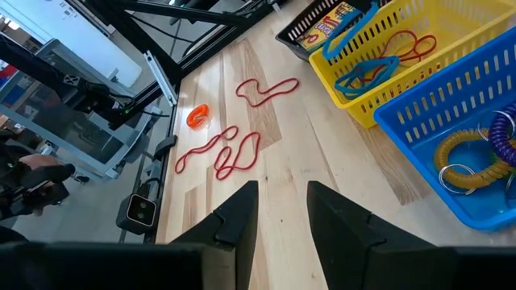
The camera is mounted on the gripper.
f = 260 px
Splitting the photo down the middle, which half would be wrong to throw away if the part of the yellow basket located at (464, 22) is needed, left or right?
right
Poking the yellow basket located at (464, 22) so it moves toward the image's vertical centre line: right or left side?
right
